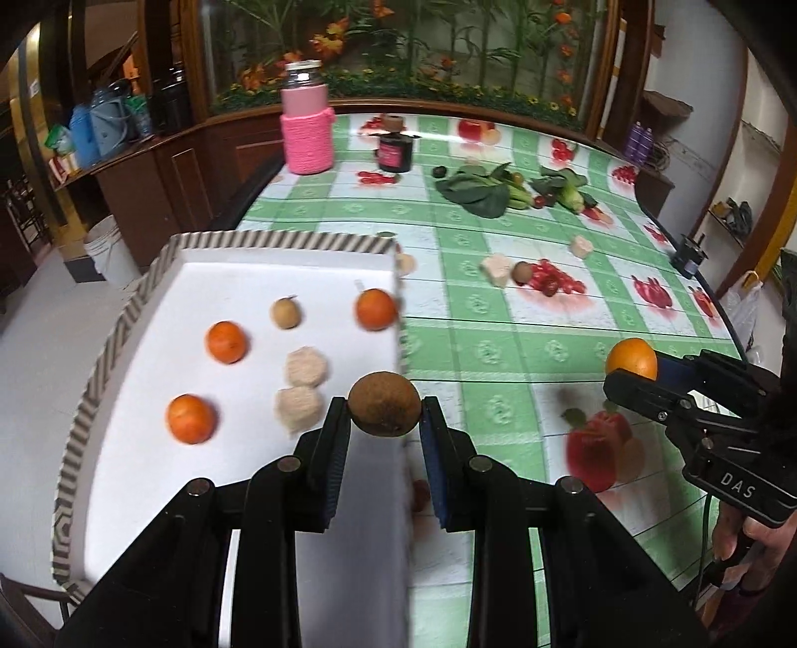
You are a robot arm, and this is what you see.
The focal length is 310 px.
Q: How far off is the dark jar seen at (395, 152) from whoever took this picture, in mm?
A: About 421 millimeters.
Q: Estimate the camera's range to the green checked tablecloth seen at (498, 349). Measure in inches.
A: 9.4 inches.
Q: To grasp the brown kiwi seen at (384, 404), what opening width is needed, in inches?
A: Looks like 1.1 inches.
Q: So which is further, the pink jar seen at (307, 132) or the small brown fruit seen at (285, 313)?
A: The pink jar.
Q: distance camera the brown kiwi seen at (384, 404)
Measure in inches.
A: Looks like 4.3 inches.
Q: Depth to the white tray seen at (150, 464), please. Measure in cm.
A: Approximately 15.0 centimeters.
